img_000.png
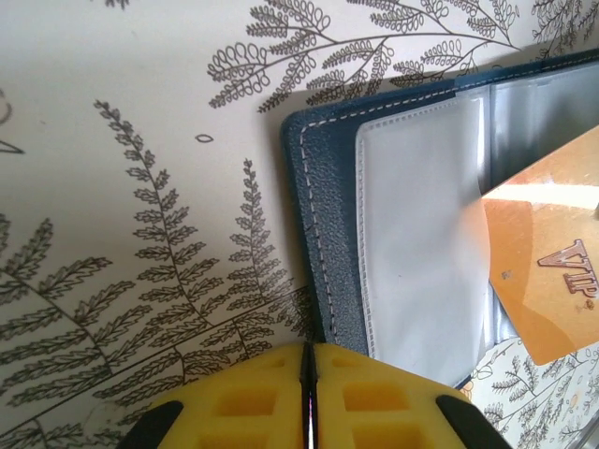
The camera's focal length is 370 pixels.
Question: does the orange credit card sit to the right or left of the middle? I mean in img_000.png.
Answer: right

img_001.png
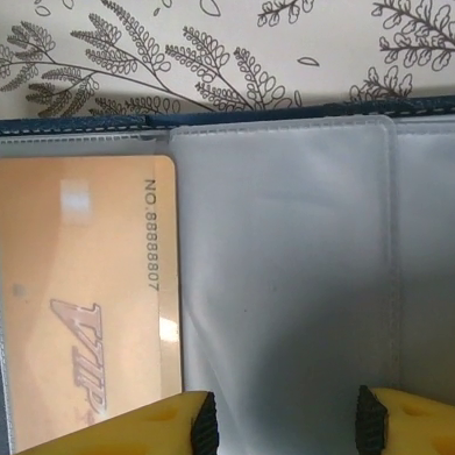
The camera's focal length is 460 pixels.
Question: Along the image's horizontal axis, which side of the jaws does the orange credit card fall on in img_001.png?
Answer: left

